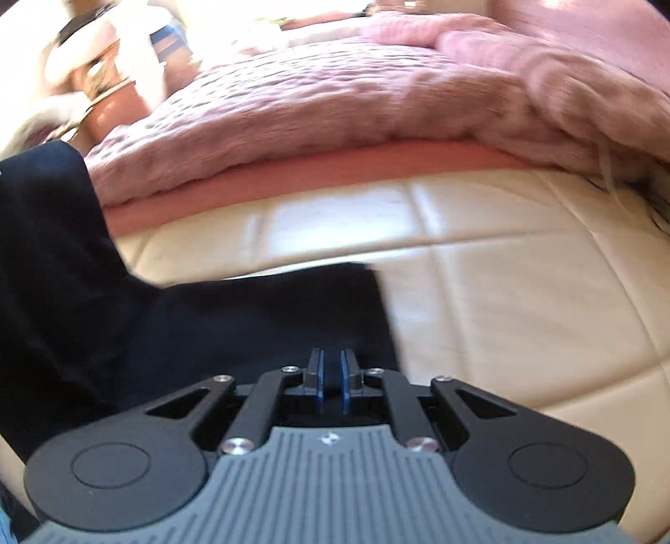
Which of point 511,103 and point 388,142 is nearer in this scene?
point 511,103

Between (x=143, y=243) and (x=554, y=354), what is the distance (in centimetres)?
52.0

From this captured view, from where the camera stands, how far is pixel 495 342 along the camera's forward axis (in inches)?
8.35

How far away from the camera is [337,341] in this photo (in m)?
0.215

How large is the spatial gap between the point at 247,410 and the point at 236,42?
7.853 ft

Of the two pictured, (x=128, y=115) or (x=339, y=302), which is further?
(x=128, y=115)

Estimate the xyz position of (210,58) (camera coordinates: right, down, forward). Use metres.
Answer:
(-0.809, -1.509, 1.617)

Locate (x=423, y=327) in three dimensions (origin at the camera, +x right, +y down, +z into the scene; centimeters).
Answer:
(7.3, 3.7, 23.6)

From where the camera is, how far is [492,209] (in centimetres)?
30.7

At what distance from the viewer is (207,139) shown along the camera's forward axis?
0.440m

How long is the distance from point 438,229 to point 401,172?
5.23 inches

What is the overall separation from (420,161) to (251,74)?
0.997 meters

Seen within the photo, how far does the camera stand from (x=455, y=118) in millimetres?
386

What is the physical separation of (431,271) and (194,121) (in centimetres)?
45.4

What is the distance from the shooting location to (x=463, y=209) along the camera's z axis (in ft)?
1.043

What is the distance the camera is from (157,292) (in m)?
0.269

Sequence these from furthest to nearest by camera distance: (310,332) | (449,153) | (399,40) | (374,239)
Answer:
(399,40)
(449,153)
(374,239)
(310,332)

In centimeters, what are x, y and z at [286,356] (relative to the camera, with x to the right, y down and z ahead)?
(-2.9, 5.2, 20.8)

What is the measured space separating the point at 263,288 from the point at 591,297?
0.298 metres

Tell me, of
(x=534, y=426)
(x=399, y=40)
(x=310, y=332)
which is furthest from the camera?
(x=399, y=40)

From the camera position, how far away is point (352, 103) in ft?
1.334

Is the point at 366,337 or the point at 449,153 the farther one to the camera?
the point at 449,153

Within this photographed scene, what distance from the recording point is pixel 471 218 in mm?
306
